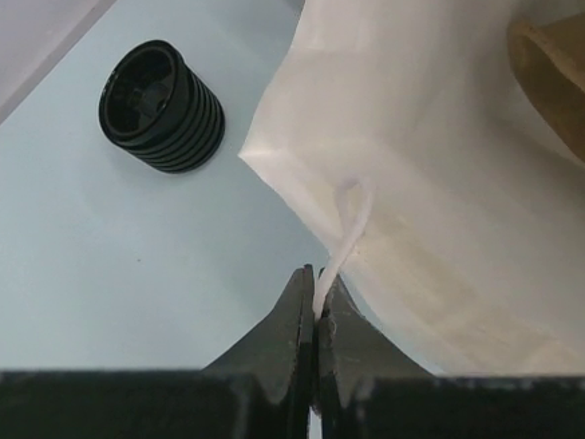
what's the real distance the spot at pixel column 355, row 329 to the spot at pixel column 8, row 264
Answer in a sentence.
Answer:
They're about 54.9 cm apart.
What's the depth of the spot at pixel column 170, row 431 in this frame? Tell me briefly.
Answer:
Approximately 3.3 cm.
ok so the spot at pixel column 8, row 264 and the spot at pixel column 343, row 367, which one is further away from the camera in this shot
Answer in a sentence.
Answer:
The spot at pixel column 8, row 264 is the more distant one.
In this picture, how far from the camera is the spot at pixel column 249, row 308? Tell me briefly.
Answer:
Approximately 46.1 cm.
